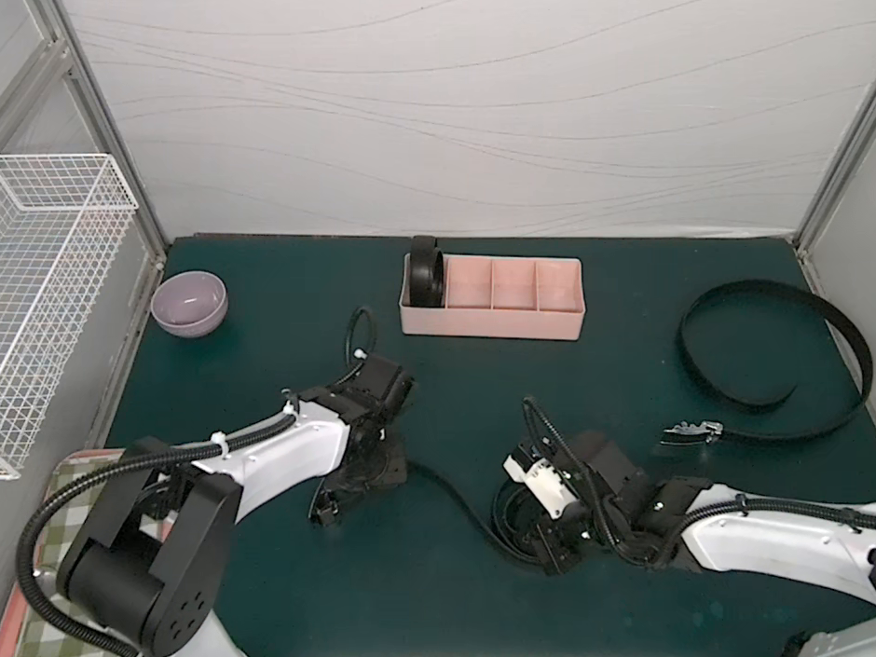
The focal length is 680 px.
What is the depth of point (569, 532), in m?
0.757
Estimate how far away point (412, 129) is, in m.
1.101
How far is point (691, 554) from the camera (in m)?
0.620
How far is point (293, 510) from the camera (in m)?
0.875
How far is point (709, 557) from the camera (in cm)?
60.8
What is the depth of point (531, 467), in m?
0.787
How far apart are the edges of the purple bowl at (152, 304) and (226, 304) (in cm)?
12.3
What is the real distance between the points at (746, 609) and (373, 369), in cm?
54.6
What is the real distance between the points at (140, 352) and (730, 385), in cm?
91.8
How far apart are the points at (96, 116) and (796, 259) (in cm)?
119.3
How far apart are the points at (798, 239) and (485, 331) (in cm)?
63.3
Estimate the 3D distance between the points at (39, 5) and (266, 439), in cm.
71.2
